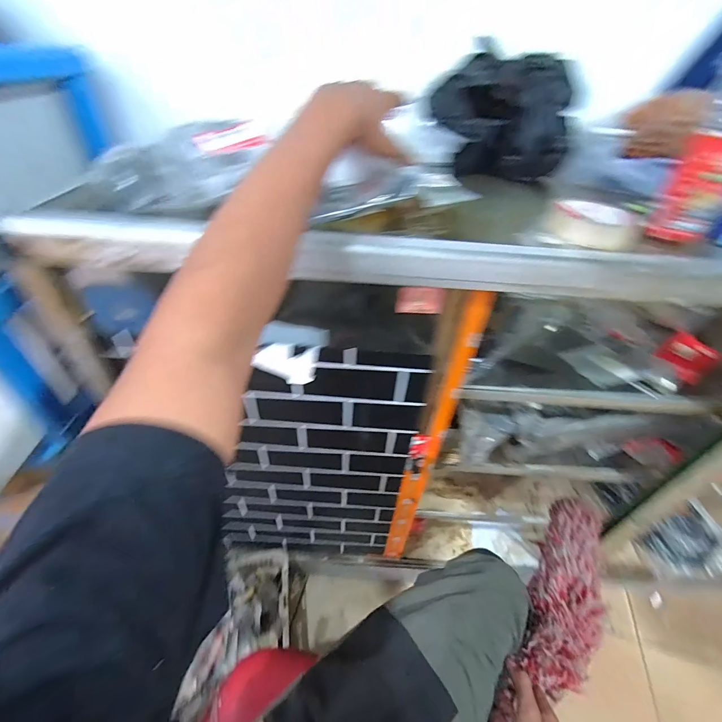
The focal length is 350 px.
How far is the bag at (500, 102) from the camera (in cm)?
51.7
